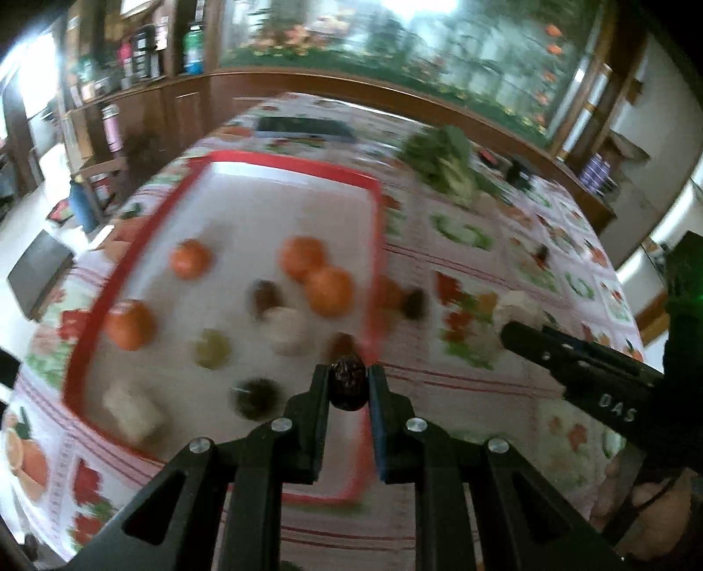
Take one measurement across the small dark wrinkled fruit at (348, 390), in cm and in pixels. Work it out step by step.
Physical size ≈ 2.4 cm
Edges: (347, 356), (350, 411)
Size in pixels = √((350 − 347)² + (411 − 356)²) = 55 px
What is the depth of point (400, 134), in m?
0.44
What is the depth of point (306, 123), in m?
0.38
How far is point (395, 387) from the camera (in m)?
0.18
